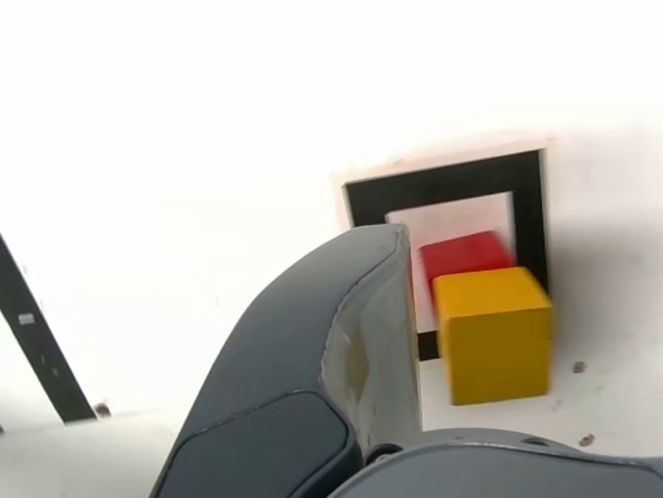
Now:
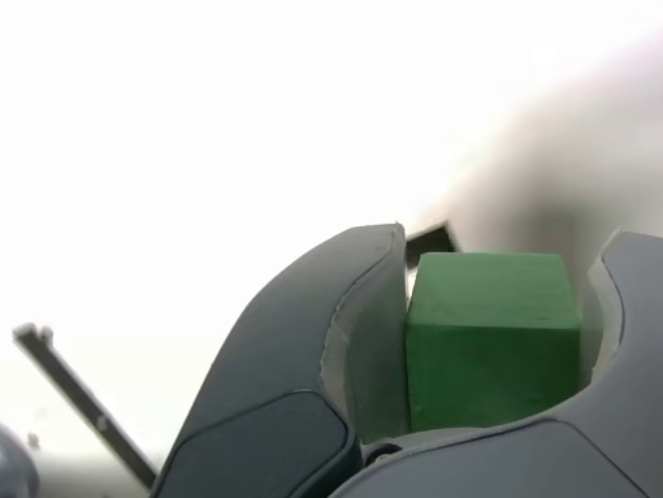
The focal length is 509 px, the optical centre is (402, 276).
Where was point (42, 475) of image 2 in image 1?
out of view
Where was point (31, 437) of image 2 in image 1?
out of view
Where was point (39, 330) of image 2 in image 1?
out of view
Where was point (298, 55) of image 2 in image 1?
out of view
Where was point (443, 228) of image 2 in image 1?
[540, 152]
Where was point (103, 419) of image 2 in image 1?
[28, 316]
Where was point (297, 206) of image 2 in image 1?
[389, 84]
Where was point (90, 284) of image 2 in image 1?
[76, 119]
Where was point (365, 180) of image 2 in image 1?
[477, 74]
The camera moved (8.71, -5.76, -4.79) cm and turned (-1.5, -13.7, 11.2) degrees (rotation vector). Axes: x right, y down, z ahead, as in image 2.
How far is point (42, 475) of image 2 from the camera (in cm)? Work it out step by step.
Same point in image 1: out of view, so can't triangulate
Depth: about 37.9 cm
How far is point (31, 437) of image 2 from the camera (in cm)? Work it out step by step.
Same point in image 1: out of view, so can't triangulate
Depth: about 36.4 cm
